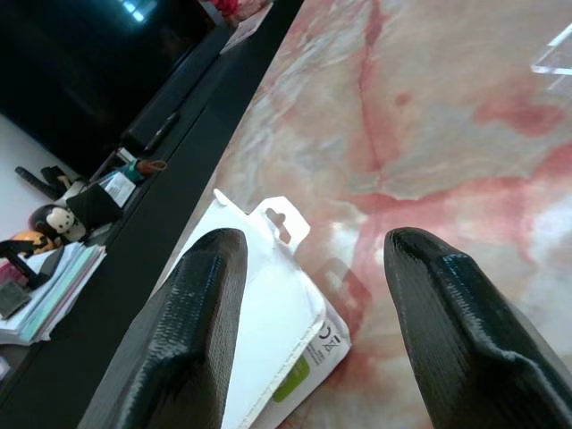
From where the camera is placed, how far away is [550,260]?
12.8cm

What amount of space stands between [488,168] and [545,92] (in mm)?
49

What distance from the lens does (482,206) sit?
6.24 inches

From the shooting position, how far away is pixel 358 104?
10.92 inches

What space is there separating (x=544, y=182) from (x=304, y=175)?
0.146 metres

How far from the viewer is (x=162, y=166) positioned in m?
1.019

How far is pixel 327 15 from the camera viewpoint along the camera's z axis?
465 mm

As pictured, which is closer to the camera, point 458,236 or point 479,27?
point 458,236

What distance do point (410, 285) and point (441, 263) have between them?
1.4cm

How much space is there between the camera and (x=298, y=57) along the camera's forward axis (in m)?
0.426

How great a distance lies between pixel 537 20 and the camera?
214 mm

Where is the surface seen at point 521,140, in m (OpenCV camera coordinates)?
(0.107, -0.033, 0.168)

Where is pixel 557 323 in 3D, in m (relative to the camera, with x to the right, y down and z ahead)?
(0.084, 0.035, 0.115)

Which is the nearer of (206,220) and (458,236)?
(458,236)

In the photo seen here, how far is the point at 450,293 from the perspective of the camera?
0.217 ft

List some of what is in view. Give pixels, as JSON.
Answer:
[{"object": "card", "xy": [269, 332]}]

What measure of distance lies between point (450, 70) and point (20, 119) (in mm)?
1171

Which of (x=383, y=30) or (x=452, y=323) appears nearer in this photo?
(x=452, y=323)
